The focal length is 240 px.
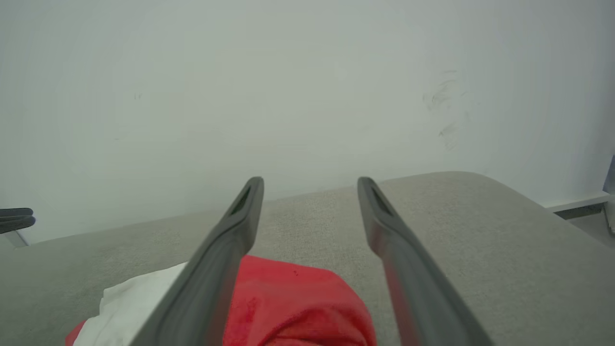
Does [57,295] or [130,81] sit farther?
[130,81]

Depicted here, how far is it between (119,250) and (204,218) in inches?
5.77

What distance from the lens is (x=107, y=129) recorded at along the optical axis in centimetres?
60.0

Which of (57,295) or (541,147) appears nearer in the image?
(57,295)

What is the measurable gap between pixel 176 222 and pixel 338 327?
1.352 feet

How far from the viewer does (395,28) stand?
0.520 meters

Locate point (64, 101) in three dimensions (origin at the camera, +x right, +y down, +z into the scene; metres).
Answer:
(-0.620, -0.179, 0.573)

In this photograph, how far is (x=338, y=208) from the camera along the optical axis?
394 millimetres

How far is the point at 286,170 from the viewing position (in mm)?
644

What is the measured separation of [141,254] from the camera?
1.211ft

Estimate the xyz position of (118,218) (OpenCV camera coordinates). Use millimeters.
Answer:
(-576, 146, 705)

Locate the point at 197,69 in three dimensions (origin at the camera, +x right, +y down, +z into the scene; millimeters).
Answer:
(-257, -239, 550)

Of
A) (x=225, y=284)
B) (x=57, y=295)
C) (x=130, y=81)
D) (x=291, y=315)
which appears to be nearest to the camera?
(x=225, y=284)

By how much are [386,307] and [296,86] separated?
19.26 inches

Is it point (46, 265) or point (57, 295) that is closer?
point (57, 295)

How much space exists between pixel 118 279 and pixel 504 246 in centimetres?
50.3

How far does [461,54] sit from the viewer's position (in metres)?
0.540

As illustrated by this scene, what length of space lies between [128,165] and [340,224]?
2.039ft

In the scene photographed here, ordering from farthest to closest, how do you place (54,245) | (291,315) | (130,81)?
(130,81), (54,245), (291,315)

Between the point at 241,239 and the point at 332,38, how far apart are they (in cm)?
55.6

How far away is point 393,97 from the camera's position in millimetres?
575

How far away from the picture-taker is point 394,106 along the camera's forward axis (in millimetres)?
583

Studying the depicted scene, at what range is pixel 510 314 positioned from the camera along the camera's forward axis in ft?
0.648
